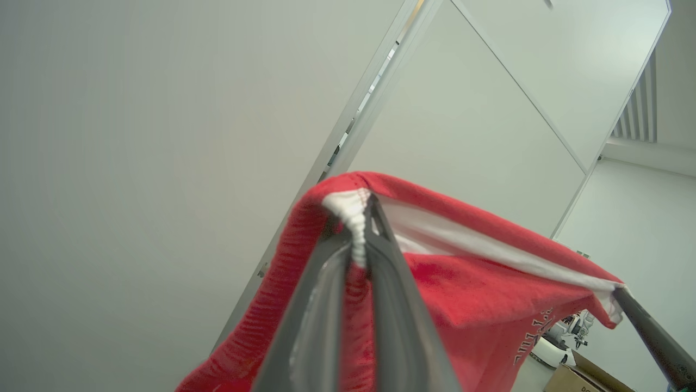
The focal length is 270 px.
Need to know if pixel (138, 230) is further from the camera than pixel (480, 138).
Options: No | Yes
No
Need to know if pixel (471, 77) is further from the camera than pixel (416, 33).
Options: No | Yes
Yes
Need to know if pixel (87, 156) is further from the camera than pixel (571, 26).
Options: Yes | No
No
